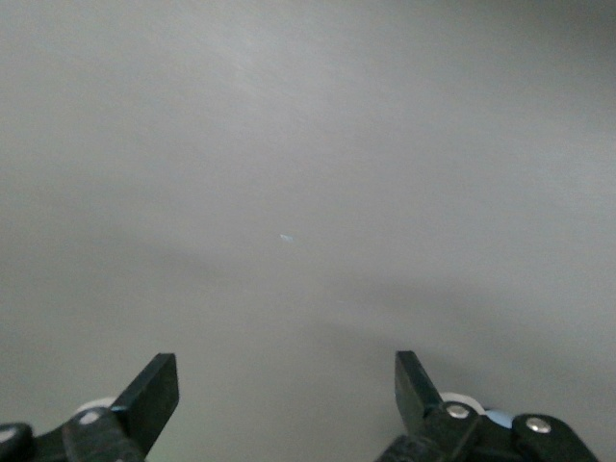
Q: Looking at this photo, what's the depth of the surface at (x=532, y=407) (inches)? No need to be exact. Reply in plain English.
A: The surface at (x=532, y=407) appears at a camera distance of 16 in.
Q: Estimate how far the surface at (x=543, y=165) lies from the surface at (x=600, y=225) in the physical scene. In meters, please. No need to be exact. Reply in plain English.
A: The estimated distance from the surface at (x=543, y=165) to the surface at (x=600, y=225) is 0.08 m.
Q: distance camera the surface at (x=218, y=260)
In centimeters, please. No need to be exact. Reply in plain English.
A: The surface at (x=218, y=260) lies at roughly 42 cm from the camera.
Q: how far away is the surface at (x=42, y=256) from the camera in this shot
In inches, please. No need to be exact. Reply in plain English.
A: The camera sees the surface at (x=42, y=256) at a depth of 18 in.
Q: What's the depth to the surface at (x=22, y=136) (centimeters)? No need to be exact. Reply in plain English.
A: The z-distance from the camera to the surface at (x=22, y=136) is 43 cm.
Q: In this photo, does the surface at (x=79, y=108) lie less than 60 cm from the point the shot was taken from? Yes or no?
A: yes
